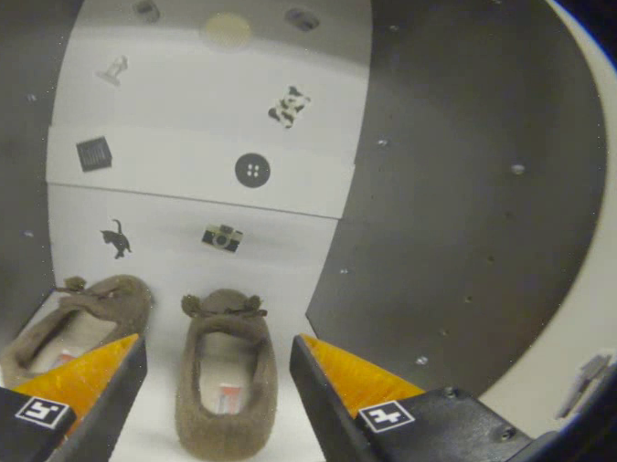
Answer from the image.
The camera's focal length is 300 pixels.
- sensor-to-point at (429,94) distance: 23.2 cm.
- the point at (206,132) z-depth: 27.7 cm.
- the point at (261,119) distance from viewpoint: 29.2 cm.
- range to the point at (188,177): 28.7 cm.
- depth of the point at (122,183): 26.4 cm.
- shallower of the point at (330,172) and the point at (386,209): The point at (386,209).
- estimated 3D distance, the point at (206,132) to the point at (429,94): 23.3 cm.
